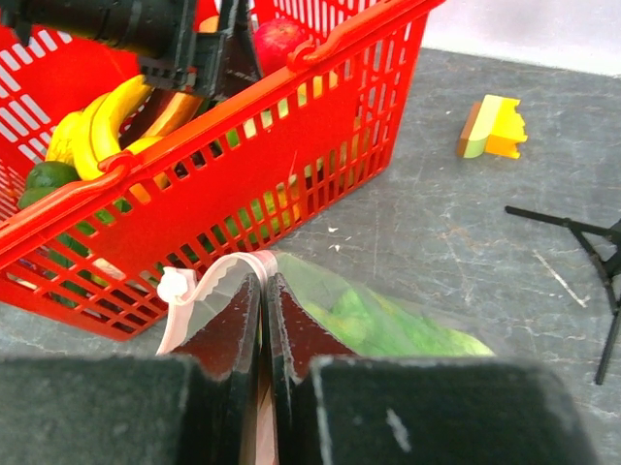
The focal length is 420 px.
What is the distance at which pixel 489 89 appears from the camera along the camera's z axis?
586mm

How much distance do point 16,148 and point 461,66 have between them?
1.967ft

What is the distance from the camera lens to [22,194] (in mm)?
408

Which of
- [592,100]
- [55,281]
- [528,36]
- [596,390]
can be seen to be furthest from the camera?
[528,36]

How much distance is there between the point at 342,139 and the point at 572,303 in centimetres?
26.8

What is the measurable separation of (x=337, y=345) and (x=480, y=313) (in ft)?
1.242

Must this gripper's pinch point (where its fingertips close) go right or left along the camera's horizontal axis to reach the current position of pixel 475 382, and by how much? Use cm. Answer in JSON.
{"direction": "right", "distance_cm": 3.0}

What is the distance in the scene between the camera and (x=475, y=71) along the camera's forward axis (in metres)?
0.608

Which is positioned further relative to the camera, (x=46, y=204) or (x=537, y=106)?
(x=537, y=106)

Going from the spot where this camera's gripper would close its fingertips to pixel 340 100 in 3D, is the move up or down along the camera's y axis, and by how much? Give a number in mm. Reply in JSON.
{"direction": "up", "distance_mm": 129}

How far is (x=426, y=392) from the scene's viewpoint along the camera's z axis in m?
0.033

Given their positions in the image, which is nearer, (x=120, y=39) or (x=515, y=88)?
(x=120, y=39)

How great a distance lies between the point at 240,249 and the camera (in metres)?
0.447

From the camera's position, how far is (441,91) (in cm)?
59.5

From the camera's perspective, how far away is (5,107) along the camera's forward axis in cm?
44.0

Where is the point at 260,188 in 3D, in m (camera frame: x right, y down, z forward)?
(-0.047, -0.040, 0.383)

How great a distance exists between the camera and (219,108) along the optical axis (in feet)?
0.921

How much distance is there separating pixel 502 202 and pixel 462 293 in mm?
123

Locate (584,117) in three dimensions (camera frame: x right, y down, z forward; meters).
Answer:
(0.330, -0.139, 0.541)

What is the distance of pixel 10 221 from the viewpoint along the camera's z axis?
239 mm

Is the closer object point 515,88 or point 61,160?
point 61,160

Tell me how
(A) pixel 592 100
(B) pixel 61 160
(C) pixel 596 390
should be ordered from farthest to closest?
(A) pixel 592 100 → (B) pixel 61 160 → (C) pixel 596 390

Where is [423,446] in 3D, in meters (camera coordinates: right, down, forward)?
(0.008, 0.015, 0.031)

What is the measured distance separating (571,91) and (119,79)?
57.0 centimetres

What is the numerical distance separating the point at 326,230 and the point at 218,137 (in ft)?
0.764

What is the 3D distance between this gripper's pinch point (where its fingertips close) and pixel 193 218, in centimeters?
22.0

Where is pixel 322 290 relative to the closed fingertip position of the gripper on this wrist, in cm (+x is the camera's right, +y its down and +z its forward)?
(2.8, 4.3, 29.1)
